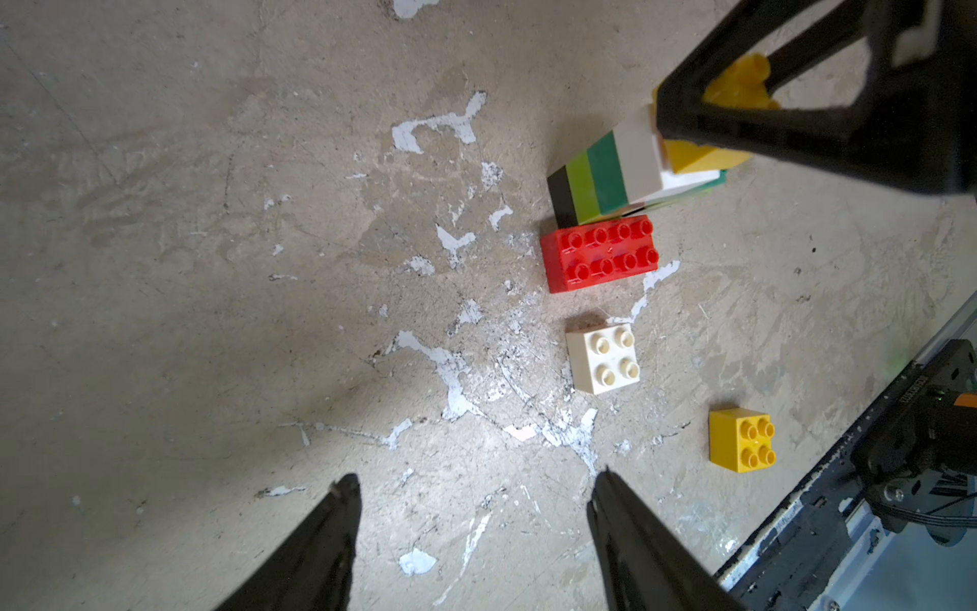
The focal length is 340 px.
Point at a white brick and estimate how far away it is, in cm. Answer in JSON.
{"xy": [603, 360], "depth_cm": 18.7}
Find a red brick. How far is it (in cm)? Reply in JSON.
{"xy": [600, 253], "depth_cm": 19.1}
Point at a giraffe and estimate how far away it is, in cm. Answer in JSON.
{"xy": [613, 174], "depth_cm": 15.7}
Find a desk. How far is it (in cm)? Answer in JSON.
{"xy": [211, 264], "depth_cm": 14.9}
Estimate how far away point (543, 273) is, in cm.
20.1
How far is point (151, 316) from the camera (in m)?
0.141
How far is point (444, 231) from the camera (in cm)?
18.3
